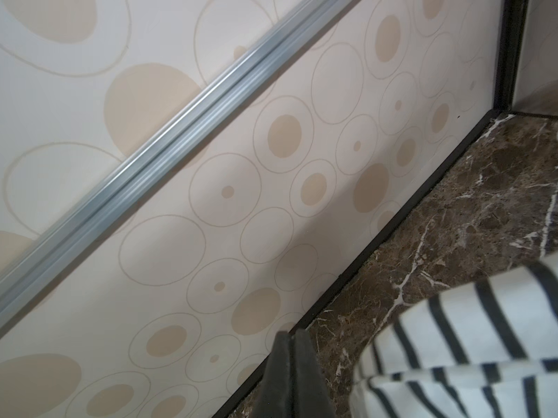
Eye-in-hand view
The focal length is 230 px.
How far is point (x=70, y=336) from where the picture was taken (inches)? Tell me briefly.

The image puts point (x=70, y=336) at a depth of 12.0 inches.

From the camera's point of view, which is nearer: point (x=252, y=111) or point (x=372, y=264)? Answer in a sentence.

Between point (x=372, y=264) and point (x=252, y=111), the nearer to the camera turns out to be point (x=252, y=111).

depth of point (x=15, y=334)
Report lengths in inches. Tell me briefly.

Point (x=15, y=334) has a depth from the camera of 10.9 inches.

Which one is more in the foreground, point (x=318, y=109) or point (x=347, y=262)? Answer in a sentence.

In the comparison between point (x=318, y=109) and point (x=347, y=262), the closer to the camera is point (x=318, y=109).

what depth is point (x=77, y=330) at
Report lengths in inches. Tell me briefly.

In camera coordinates, point (x=77, y=330) has a depth of 12.1 inches.

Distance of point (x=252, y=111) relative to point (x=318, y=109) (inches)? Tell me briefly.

As the crow flies, point (x=318, y=109) to point (x=252, y=111) is 4.2 inches.

